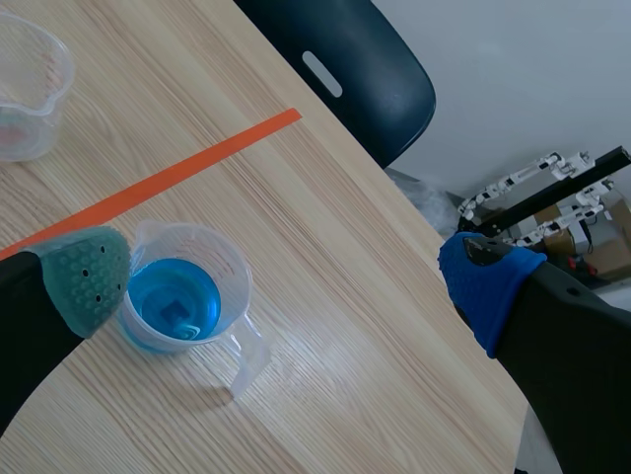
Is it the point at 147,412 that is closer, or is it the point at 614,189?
the point at 147,412

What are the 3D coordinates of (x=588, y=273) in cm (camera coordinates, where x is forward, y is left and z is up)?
(203.3, -142.0, -20.3)

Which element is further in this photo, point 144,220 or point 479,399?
point 479,399

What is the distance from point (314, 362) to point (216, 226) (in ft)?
0.580

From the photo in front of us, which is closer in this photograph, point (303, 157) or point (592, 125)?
point (303, 157)

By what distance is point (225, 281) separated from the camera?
333mm

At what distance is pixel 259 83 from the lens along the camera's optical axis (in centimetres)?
54.3

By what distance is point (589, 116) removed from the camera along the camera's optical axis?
4.714 ft

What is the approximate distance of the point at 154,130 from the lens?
1.374ft

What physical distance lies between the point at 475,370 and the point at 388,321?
16.0cm

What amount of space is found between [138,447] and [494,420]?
439mm

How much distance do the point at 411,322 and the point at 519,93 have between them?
121.7 centimetres

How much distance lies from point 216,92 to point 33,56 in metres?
0.207

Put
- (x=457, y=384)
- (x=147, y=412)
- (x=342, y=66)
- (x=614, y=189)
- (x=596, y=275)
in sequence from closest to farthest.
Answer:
(x=147, y=412) < (x=457, y=384) < (x=342, y=66) < (x=614, y=189) < (x=596, y=275)

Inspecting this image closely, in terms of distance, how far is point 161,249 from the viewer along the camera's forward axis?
308 millimetres

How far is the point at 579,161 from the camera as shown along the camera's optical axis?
4.996ft

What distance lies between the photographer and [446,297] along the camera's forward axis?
563 mm

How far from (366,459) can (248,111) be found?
0.434m

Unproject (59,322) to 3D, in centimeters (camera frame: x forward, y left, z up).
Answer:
(8.5, 5.9, -2.0)

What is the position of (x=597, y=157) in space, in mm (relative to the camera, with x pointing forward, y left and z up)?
(1632, -1184, 332)

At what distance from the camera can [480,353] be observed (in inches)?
21.76

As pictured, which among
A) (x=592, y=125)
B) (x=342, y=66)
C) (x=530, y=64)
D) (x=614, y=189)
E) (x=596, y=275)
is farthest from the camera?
(x=596, y=275)

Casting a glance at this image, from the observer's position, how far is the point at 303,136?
0.545 m
